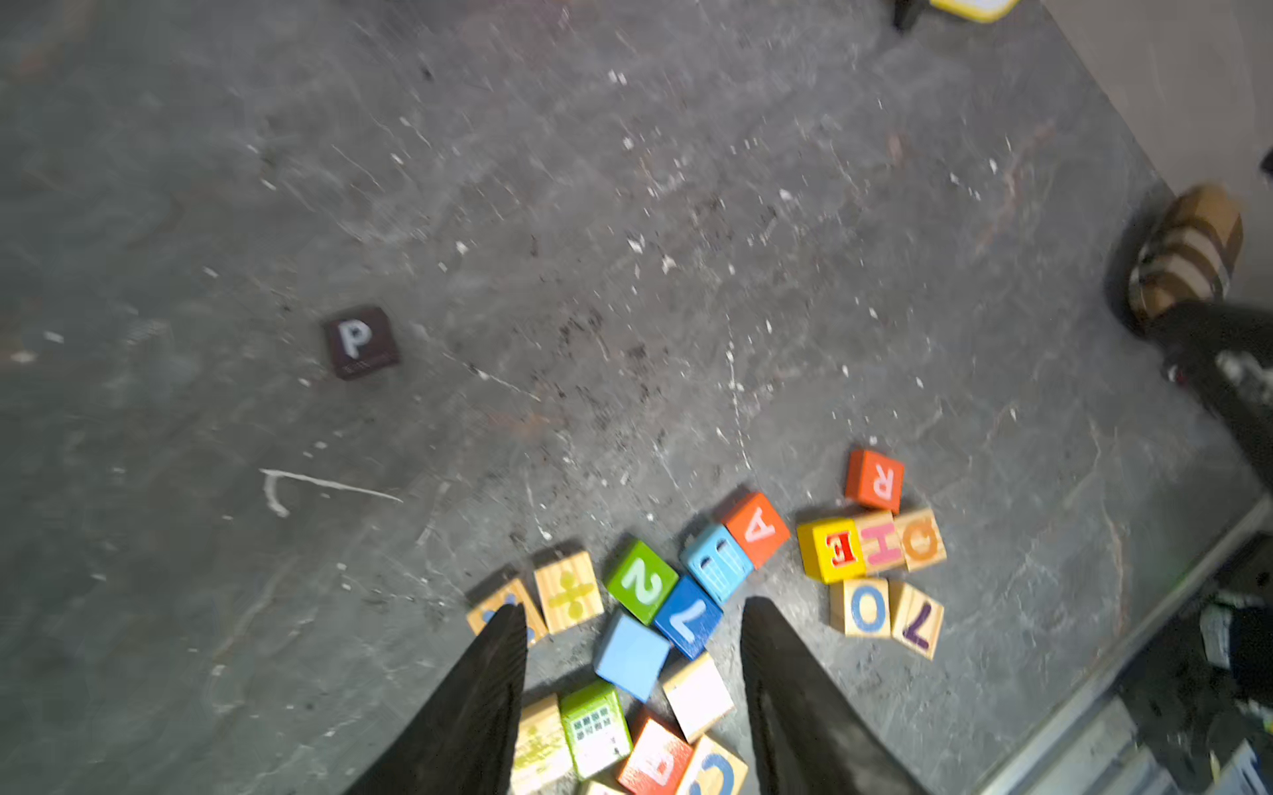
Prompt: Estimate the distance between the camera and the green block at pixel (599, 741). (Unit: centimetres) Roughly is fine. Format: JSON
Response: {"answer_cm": 22}

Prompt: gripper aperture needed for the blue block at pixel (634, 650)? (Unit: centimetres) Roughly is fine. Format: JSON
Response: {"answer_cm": 3}

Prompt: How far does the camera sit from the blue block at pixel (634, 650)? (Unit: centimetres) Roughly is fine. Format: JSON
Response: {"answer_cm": 23}

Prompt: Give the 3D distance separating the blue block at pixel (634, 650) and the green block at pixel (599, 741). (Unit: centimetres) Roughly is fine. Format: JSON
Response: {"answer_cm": 4}

